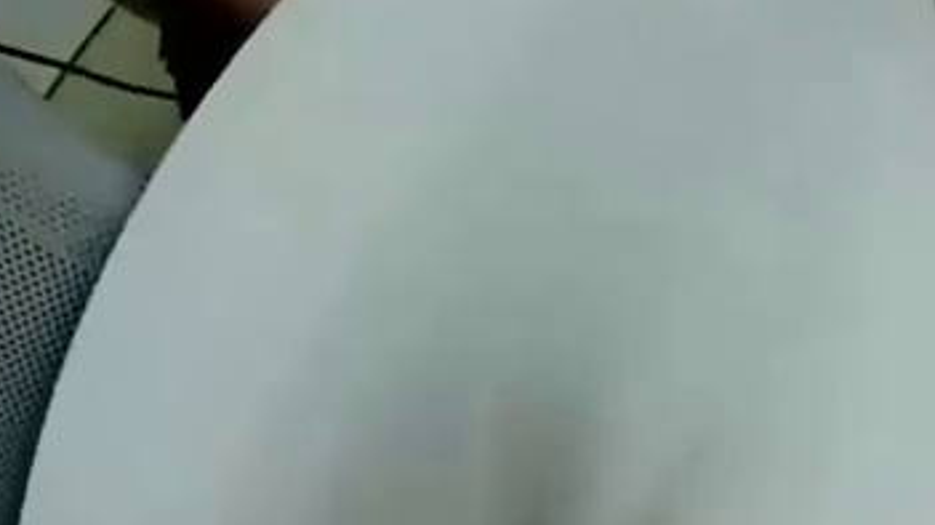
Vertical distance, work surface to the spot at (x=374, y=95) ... 0.0 cm
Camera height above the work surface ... 13.8 cm
